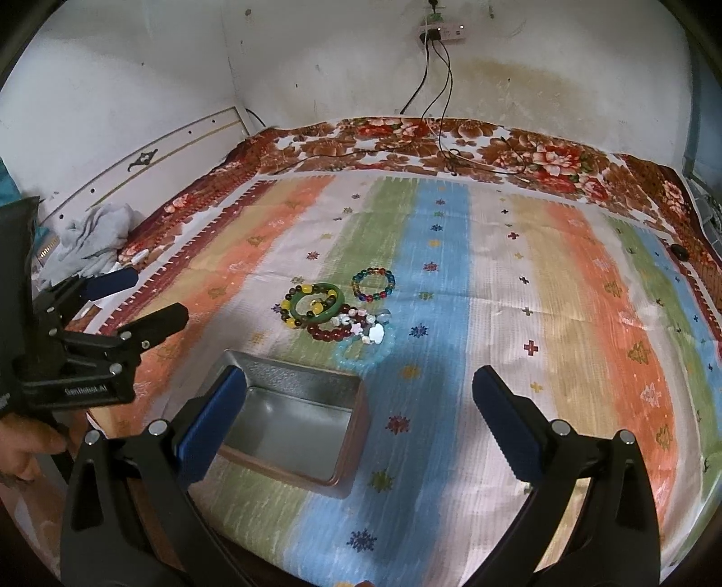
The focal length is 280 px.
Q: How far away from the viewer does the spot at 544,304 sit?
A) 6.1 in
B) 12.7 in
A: B
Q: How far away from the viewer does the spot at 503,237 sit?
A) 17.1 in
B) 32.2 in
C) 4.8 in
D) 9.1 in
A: A
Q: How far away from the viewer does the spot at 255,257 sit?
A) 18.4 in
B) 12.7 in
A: A
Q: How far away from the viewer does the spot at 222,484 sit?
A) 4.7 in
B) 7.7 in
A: B
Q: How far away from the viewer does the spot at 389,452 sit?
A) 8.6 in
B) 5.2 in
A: A
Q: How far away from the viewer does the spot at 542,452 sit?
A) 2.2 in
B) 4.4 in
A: A
